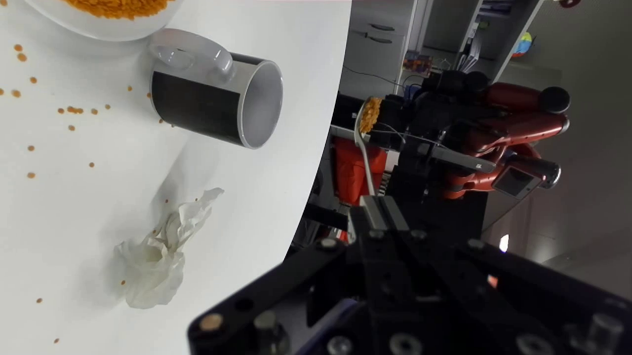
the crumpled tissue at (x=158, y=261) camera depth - 0.36 m
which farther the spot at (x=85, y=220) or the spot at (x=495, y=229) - the spot at (x=495, y=229)
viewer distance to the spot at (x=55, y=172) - 0.25 m
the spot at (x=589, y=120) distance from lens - 2.82 m
